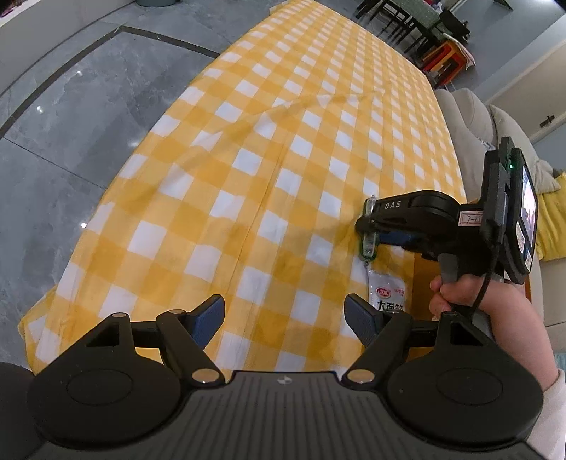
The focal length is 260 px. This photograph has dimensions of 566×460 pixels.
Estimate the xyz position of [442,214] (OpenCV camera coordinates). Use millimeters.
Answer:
(113, -15, 165)

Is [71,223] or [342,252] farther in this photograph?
[71,223]

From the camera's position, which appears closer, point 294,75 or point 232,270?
point 232,270

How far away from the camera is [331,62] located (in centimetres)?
46.3

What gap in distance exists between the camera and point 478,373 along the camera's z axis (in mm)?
50

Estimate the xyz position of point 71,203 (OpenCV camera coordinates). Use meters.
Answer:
(-0.551, -0.086, 0.520)

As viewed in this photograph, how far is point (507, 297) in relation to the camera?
0.431 feet

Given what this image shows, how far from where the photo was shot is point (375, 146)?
39.6 centimetres

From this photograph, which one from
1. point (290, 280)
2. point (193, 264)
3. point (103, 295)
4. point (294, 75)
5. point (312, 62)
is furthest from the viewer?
point (312, 62)

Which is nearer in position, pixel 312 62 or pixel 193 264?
pixel 193 264

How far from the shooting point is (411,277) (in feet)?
1.069

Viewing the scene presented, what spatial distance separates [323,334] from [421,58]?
3317 millimetres

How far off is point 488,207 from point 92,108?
3.228ft

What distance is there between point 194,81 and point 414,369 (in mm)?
369

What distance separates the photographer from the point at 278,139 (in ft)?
1.010

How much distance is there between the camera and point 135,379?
5.2 cm

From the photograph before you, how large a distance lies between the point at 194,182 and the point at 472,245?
0.245 m

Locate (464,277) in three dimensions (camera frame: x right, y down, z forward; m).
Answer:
(0.133, 0.030, 0.161)

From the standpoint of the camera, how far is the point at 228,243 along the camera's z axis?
23.5cm

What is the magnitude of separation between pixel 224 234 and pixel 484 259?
0.712 feet

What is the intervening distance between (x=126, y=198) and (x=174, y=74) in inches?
34.38

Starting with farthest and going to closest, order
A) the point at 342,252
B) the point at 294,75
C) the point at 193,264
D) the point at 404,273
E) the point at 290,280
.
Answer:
the point at 294,75 > the point at 404,273 > the point at 342,252 > the point at 290,280 > the point at 193,264

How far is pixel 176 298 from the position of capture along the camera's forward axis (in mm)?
197
